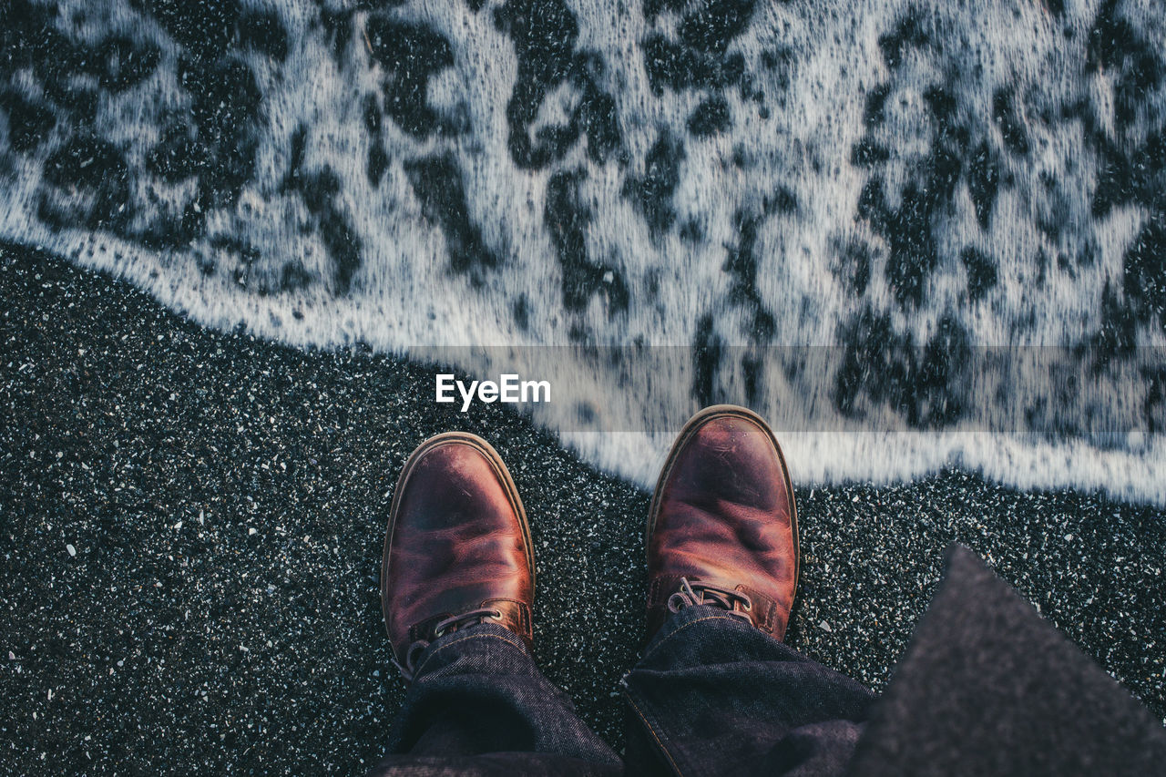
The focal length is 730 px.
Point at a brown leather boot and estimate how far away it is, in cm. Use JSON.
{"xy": [455, 548], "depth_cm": 56.5}
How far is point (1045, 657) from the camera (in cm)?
27.4
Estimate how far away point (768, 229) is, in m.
0.585
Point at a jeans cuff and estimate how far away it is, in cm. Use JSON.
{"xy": [465, 645], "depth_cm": 51.4}
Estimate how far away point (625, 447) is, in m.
0.581
